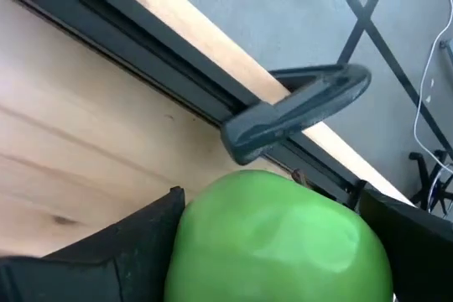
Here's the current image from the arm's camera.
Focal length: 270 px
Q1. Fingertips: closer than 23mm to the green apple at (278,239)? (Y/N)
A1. N

